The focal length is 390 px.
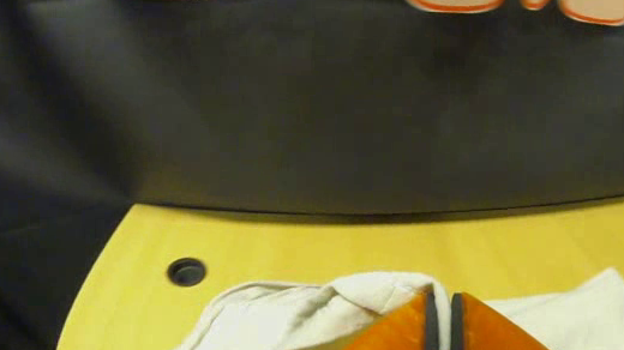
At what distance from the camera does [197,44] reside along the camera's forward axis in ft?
1.306

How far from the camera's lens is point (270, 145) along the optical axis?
0.478 m

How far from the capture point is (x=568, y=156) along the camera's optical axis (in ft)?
1.480

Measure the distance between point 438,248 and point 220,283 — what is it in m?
0.294

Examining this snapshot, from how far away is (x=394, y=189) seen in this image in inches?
20.11

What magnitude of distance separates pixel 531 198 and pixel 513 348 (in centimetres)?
49.8

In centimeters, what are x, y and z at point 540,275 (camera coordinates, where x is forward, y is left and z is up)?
(42.3, -28.3, -16.0)

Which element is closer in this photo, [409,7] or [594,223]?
[409,7]

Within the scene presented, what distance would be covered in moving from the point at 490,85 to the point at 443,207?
21.8 cm

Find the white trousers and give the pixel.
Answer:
(606, 339)

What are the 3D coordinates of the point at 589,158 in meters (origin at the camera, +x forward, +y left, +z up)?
(0.449, -0.397, 0.018)

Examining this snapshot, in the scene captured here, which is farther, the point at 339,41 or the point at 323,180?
the point at 323,180

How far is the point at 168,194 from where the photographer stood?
0.555 meters

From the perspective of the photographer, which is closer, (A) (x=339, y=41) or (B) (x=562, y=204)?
(A) (x=339, y=41)

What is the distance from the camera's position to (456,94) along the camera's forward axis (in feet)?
1.335

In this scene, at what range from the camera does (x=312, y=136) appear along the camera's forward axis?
18.21 inches

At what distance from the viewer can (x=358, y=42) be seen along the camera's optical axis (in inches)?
14.84

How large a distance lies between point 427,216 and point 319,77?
295 mm
